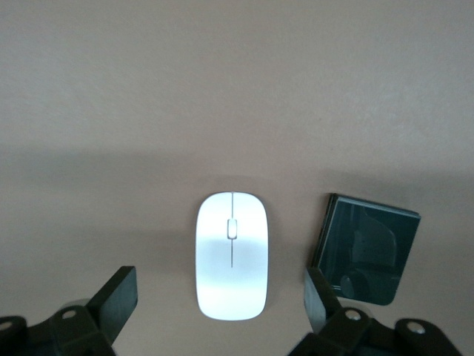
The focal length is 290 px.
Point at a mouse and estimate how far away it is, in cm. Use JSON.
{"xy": [231, 225], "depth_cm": 21.8}
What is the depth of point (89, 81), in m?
0.221
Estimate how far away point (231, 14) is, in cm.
21.5
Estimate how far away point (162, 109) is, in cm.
22.4
